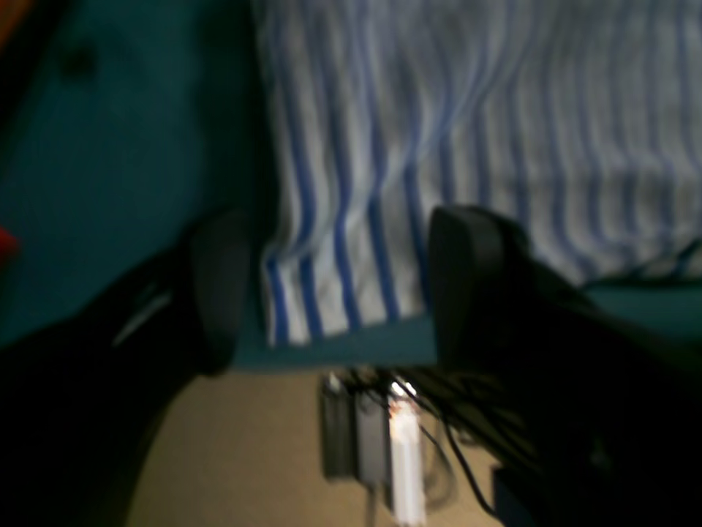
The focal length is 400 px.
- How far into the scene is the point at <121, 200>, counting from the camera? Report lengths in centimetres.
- 17.3cm
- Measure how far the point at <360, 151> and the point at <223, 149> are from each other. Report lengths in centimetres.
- 6.2cm
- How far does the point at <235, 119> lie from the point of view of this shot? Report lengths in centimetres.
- 18.2cm
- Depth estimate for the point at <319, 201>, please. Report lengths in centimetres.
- 17.0cm
